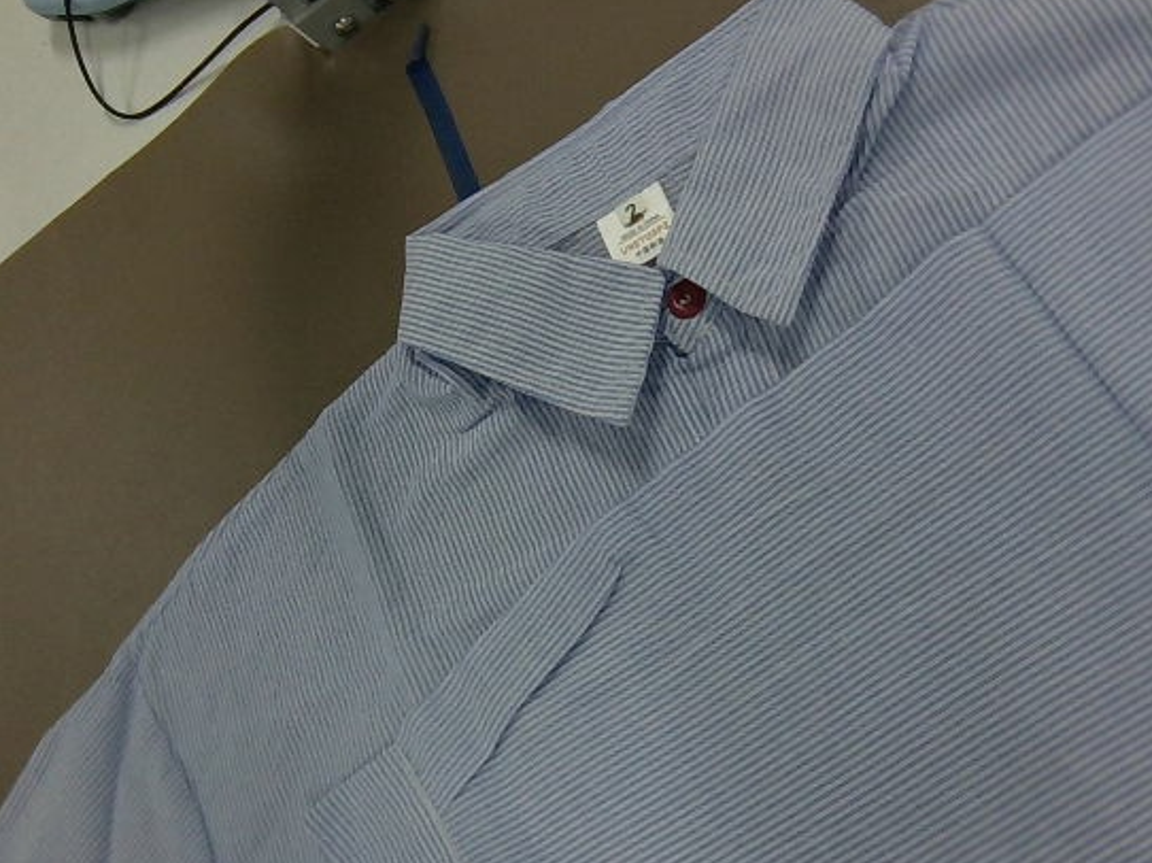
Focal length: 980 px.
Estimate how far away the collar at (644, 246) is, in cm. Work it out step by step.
True size ≈ 15.5 cm
Edges: (472, 369), (869, 87)
Apparent size = √((869 - 472)² + (369 - 87)²) = 487 px
Distance = focal length · true size / apparent size = 980 · 15.5 / 487 = 31.2 cm
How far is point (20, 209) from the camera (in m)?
0.652
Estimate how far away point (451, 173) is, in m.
0.377
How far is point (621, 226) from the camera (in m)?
0.338
